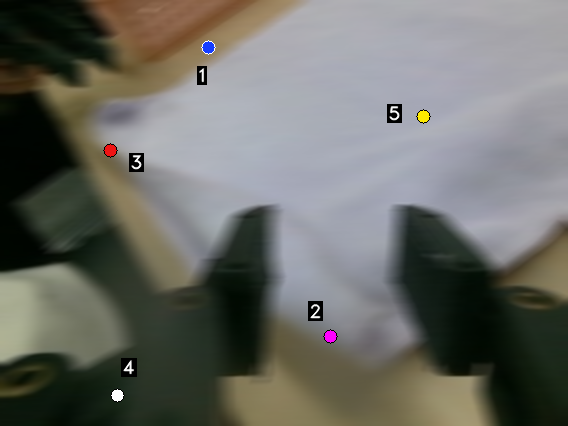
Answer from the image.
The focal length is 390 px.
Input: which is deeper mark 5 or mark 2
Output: mark 5
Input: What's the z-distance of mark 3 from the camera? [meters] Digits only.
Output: 0.372
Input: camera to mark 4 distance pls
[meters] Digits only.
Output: 0.061
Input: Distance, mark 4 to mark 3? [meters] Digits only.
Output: 0.352
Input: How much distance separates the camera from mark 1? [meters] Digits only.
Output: 0.450
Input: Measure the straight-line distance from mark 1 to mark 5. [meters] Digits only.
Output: 0.294
